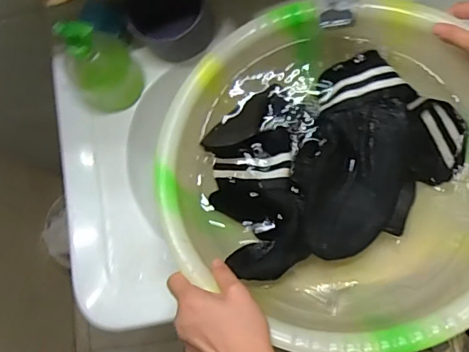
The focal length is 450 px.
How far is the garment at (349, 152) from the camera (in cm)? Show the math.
Edge pixels: (210, 205), (460, 115)
True size ≈ 31.5 cm
Size in pixels = √((460 - 210)² + (205 - 115)²) = 266 px
Depth = focal length × true size / size in pixels = 450 × 31.5 / 266 = 53.3 cm
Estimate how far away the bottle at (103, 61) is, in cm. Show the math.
Edge pixels: (79, 20), (121, 111)
True size ≈ 12.6 cm
Size in pixels = √((121 - 79)² + (111 - 20)²) = 100 px
Depth = focal length × true size / size in pixels = 450 × 12.6 / 100 = 56.7 cm
